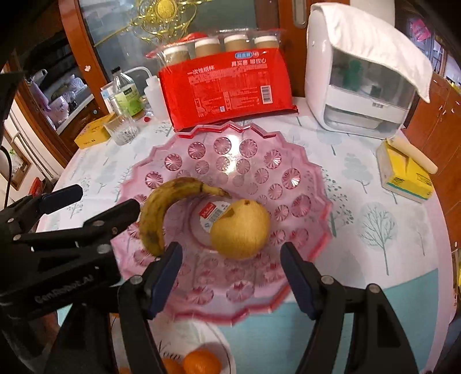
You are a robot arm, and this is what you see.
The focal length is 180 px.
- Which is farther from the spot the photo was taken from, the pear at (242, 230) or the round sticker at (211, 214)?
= round sticker
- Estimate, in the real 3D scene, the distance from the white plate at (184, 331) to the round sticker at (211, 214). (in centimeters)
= 17.4
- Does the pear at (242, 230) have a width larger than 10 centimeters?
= no
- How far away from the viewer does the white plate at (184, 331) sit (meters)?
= 0.175
